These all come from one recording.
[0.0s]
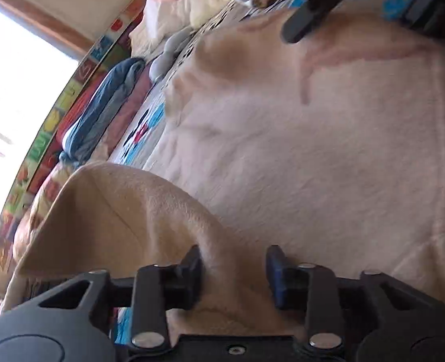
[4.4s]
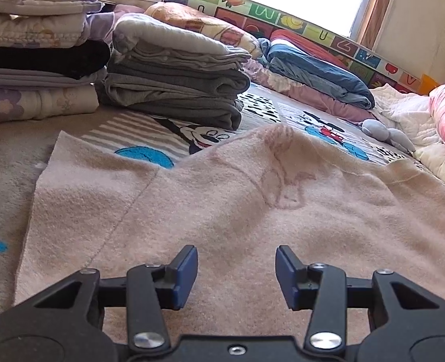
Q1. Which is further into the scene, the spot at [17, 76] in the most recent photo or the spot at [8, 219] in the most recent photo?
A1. For the spot at [17, 76] in the most recent photo versus the spot at [8, 219] in the most recent photo, the deeper object is the spot at [17, 76] in the most recent photo.

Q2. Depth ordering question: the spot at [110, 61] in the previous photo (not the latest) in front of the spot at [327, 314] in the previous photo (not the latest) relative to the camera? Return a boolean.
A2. false

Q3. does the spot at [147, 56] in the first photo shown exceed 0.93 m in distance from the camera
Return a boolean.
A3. true

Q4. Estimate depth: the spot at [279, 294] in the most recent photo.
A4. The range from the camera to the spot at [279, 294] in the most recent photo is 0.20 m.

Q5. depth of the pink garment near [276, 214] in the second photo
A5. The depth of the pink garment near [276, 214] in the second photo is 0.29 m.

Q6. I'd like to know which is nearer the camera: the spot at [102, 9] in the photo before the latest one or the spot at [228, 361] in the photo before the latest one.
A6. Between the spot at [102, 9] in the photo before the latest one and the spot at [228, 361] in the photo before the latest one, the one more in the foreground is the spot at [228, 361] in the photo before the latest one.

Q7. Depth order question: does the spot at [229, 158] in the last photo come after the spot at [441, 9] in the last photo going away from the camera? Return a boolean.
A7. false

